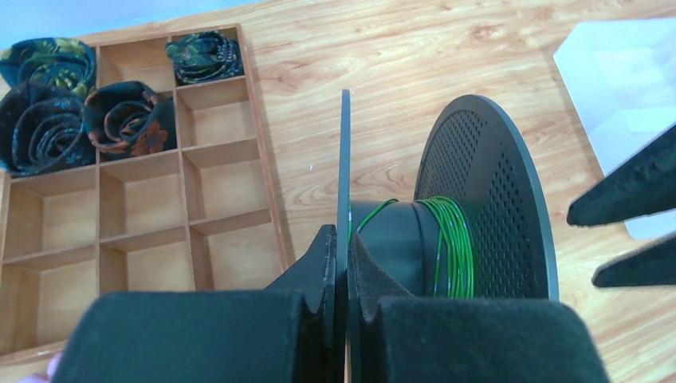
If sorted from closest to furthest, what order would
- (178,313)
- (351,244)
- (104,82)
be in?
(178,313) < (351,244) < (104,82)

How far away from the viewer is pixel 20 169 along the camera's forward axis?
1.119 ft

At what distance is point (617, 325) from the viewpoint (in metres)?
0.37

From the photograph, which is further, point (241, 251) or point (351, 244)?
point (241, 251)

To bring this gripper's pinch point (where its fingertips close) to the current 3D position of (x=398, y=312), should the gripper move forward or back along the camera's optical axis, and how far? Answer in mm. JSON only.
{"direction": "back", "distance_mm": 116}

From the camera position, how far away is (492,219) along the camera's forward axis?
138 mm

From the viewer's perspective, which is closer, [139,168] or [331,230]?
[331,230]

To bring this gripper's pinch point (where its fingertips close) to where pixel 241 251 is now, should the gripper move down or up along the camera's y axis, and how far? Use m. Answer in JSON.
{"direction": "down", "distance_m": 0.043}

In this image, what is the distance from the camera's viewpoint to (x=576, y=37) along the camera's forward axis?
1.521ft

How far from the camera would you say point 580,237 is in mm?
405

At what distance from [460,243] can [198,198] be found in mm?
315

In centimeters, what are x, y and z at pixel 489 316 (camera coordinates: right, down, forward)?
(1.4, 1.2, 3.3)

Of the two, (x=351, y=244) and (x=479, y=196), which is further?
(x=479, y=196)

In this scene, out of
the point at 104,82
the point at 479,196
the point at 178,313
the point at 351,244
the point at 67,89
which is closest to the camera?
the point at 178,313

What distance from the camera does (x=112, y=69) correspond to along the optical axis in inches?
16.94

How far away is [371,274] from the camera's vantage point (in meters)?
0.10

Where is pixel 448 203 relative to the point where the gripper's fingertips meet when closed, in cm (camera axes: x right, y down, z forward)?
(5.3, -1.4, 2.4)

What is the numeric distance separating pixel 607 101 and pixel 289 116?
0.40 m

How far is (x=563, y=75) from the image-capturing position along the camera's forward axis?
0.49 meters

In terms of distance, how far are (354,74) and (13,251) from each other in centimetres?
42.7

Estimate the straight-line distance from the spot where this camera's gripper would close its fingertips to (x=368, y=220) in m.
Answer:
0.02

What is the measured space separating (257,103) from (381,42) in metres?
0.22

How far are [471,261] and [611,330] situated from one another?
1.110 feet

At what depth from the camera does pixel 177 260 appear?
1.207ft

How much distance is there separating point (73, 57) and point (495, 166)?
19.26 inches

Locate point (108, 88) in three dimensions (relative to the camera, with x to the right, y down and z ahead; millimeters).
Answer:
(-255, -115, 367)

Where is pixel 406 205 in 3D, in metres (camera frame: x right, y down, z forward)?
(0.034, 0.006, 0.184)
